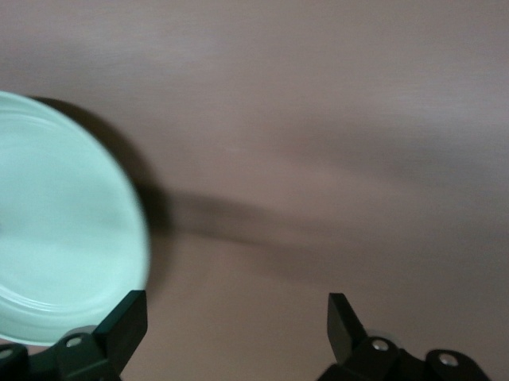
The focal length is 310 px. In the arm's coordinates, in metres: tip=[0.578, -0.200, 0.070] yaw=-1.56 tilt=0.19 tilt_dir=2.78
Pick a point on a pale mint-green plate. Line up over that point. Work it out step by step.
Pale mint-green plate: pixel (56, 238)
Spot straight below the gripper: (250, 249)
Error right in the picture: about -0.154 m
Error up in the picture: about 0.008 m
Picture right, in the arm's axes = (cos(yaw), sin(yaw)) = (cos(-1.56), sin(-1.56)) = (0.011, -1.000)
Picture up, in the arm's axes = (-sin(yaw), cos(yaw)) = (1.000, 0.011)
Move = error right * picture right + error up * picture up = -0.154 * (0.011, -1.000) + 0.008 * (1.000, 0.011) = (0.006, 0.154) m
New position = tip + move = (0.578, -0.200) + (0.006, 0.154) = (0.584, -0.046) m
Distance to move = sqrt(0.006^2 + 0.154^2) = 0.154 m
Lined up before moving (within 0.02 m)? 0.154 >= 0.02, so no
